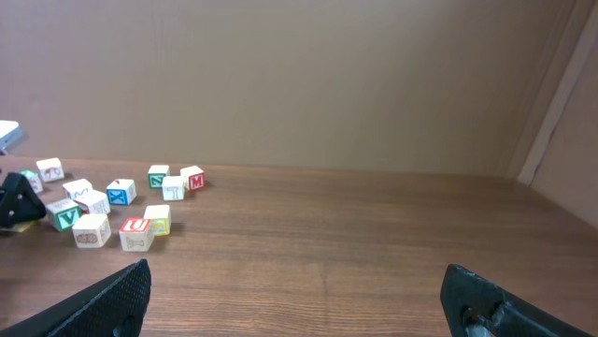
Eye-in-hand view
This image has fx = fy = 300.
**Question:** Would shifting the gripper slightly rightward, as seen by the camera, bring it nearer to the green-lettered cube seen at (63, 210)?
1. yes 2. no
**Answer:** 2

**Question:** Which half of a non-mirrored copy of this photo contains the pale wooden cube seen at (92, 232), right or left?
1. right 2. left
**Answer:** 2

